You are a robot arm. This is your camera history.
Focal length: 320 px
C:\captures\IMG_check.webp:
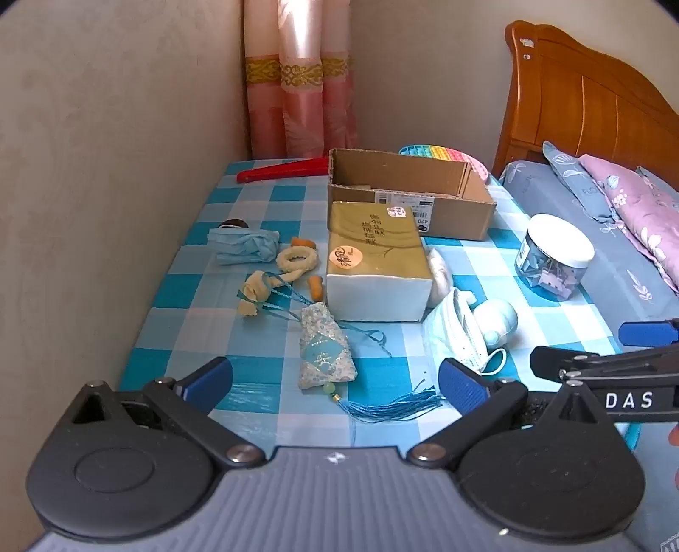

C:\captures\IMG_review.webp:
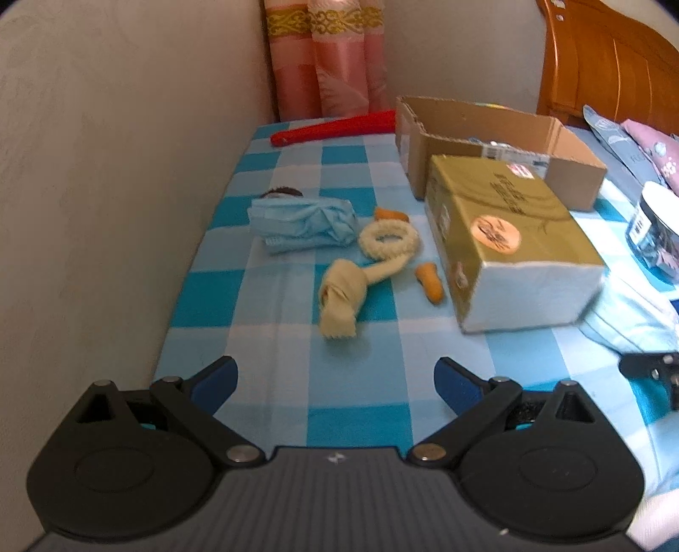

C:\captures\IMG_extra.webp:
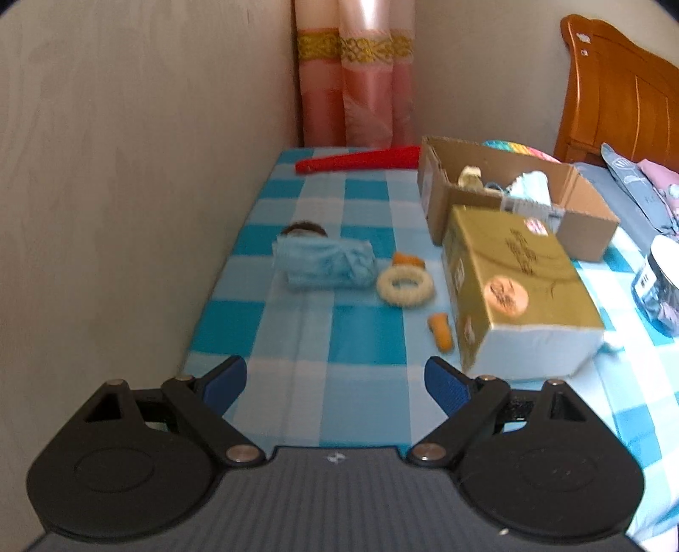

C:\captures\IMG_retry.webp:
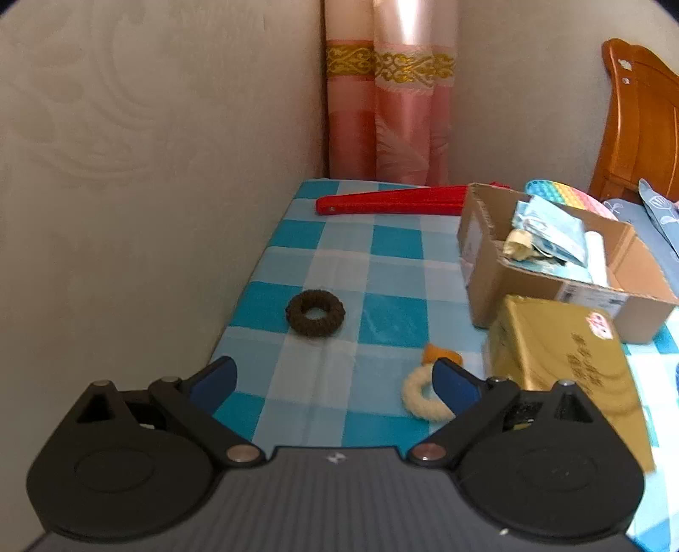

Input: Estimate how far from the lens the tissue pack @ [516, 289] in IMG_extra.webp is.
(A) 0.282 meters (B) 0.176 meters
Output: B
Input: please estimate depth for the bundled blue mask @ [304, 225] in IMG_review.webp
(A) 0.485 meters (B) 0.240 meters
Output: B
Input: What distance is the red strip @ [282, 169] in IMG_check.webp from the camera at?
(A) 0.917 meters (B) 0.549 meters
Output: B
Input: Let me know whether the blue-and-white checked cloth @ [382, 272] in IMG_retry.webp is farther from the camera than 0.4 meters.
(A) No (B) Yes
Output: A
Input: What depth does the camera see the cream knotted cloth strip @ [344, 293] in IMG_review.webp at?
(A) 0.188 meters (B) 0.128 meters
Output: A
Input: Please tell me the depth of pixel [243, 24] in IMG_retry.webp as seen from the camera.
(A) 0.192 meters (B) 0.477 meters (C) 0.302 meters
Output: A
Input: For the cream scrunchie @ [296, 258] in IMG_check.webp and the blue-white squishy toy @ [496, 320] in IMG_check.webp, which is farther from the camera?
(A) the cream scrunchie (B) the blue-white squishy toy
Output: A
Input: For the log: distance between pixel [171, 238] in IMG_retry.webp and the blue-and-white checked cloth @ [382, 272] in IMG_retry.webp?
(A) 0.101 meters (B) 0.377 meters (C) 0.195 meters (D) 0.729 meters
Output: C
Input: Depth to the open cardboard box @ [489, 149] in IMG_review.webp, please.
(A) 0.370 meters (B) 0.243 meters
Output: B
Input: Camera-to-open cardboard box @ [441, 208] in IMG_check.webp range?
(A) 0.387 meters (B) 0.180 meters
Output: A
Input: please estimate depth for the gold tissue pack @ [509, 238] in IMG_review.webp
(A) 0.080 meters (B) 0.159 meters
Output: B
